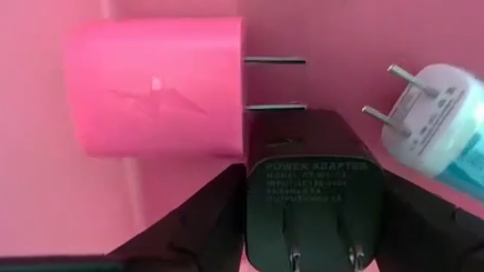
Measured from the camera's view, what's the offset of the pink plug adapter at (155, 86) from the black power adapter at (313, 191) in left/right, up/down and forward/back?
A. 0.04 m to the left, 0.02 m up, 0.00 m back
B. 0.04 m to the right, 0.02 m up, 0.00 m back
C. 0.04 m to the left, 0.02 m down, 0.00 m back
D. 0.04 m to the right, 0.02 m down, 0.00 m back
A.
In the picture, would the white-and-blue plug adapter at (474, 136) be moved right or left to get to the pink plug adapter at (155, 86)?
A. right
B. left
B.
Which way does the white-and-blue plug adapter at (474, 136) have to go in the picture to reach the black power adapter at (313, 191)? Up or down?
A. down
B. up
A.
